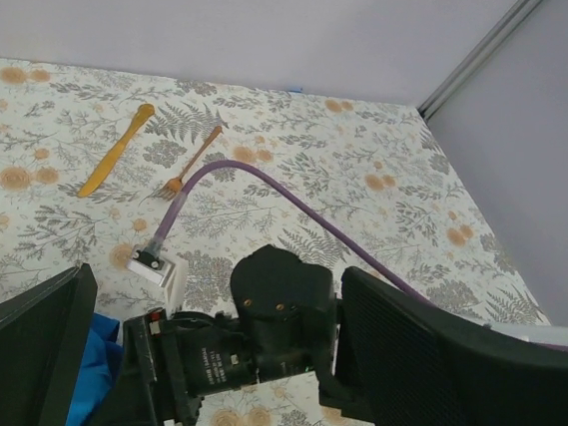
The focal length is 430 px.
Compared with the jaws, is the blue cloth at (x=103, y=352) on the left or the right?

left

How far does the arm still need to advance before the fingertips are even with the blue cloth at (x=103, y=352), in centimeters?

9.0

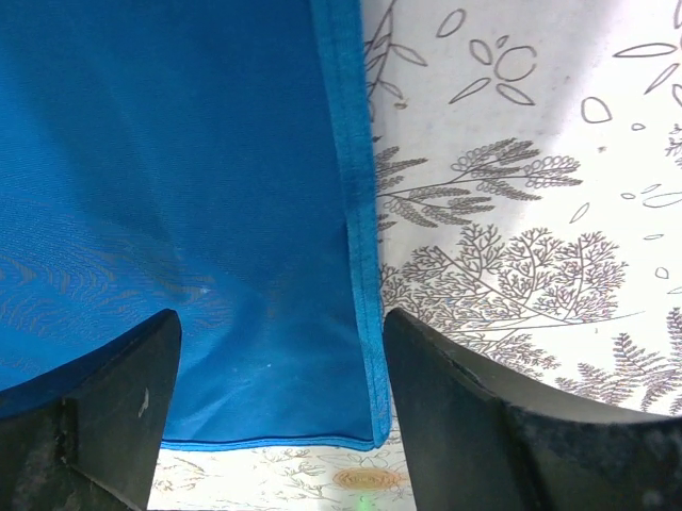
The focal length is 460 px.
Compared with the jaws, is the blue cloth at (x=98, y=153) on the left or the right?

left

How far does the arm still need to advance before the fingertips are even with the blue cloth at (x=98, y=153), in centimeters?

1.6

